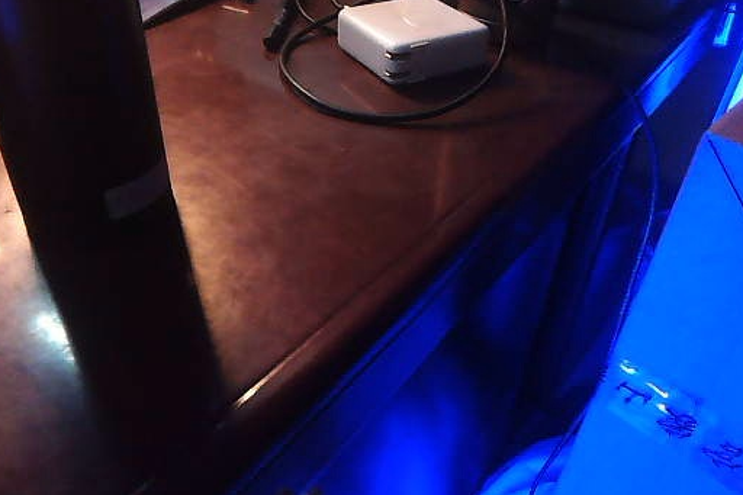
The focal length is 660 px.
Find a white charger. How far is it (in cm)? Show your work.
Location: (408, 39)
Edges: (344, 49), (486, 28)
Apparent size = √((486 − 344)² + (49 − 28)²) = 144 px
True size ≈ 9.7 cm
Distance = focal length × true size / apparent size = 660 × 9.7 / 144 = 44.5 cm
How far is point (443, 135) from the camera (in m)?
0.38
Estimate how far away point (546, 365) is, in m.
1.20
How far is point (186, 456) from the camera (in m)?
0.21
